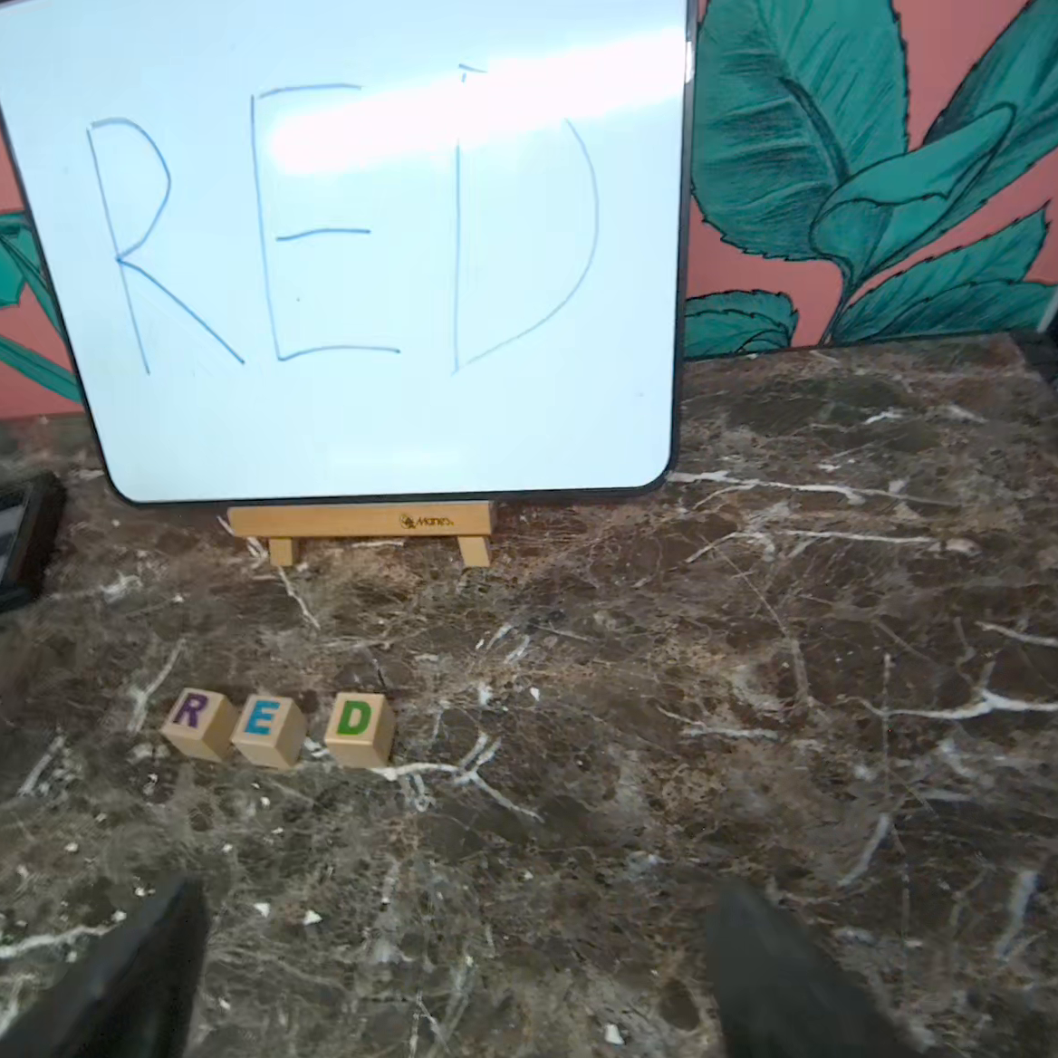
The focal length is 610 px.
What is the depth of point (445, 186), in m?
0.353
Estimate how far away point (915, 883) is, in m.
0.274
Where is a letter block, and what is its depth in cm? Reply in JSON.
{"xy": [360, 730], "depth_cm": 35.1}
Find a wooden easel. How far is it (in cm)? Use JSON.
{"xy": [396, 518], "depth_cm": 42.6}
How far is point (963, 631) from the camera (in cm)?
34.4
